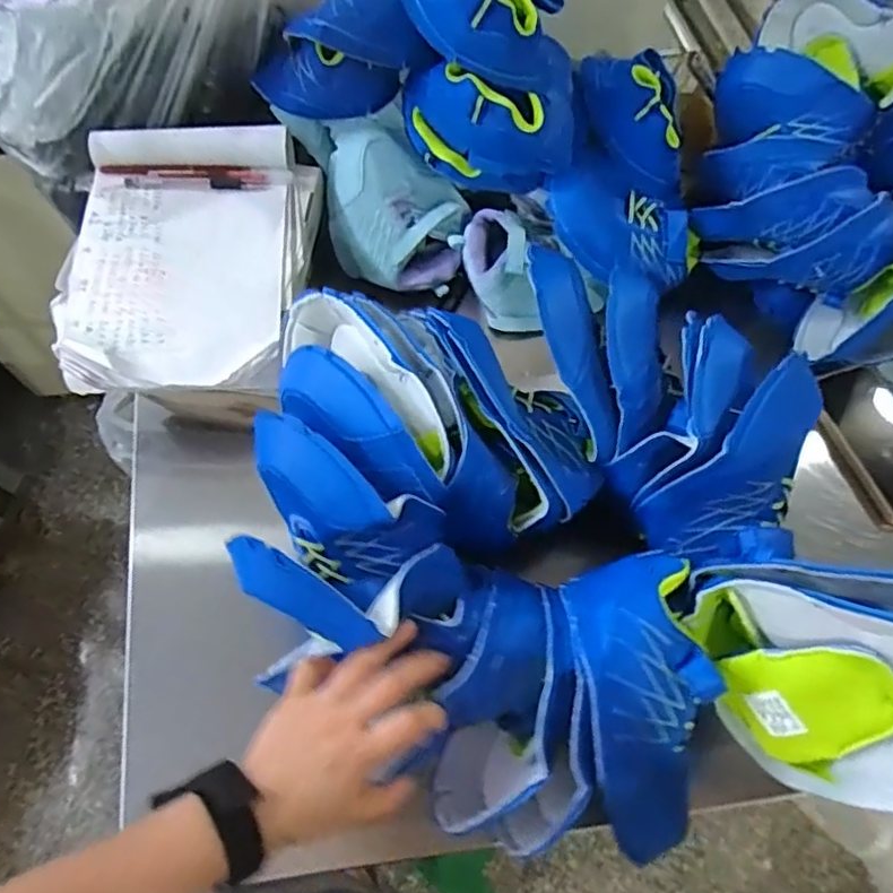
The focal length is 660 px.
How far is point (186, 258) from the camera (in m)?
0.591
